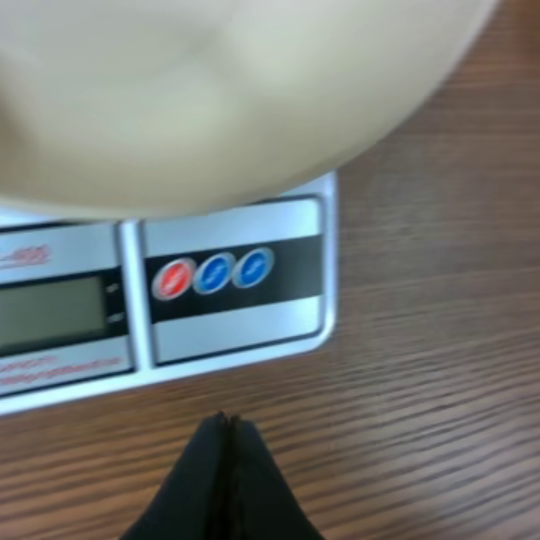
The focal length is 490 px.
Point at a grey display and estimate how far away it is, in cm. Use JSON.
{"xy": [3, 320], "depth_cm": 15.2}
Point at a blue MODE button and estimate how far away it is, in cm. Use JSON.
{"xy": [254, 267], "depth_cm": 17.4}
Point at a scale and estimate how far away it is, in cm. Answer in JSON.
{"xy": [41, 312], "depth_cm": 15.5}
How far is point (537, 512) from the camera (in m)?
0.26
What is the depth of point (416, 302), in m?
0.22
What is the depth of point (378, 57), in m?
0.10
